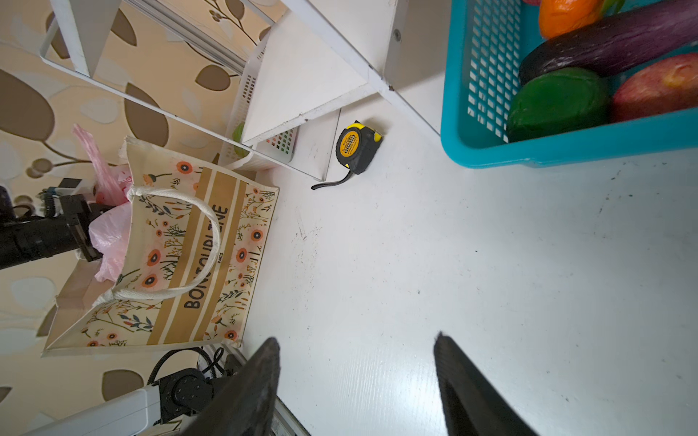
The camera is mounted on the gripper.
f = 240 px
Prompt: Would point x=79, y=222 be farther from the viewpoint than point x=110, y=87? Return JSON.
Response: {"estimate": true}

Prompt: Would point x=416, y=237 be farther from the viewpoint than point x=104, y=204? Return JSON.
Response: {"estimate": false}

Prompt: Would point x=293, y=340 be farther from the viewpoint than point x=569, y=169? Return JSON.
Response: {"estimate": true}

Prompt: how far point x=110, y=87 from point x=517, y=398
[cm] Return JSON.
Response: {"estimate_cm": 50.2}

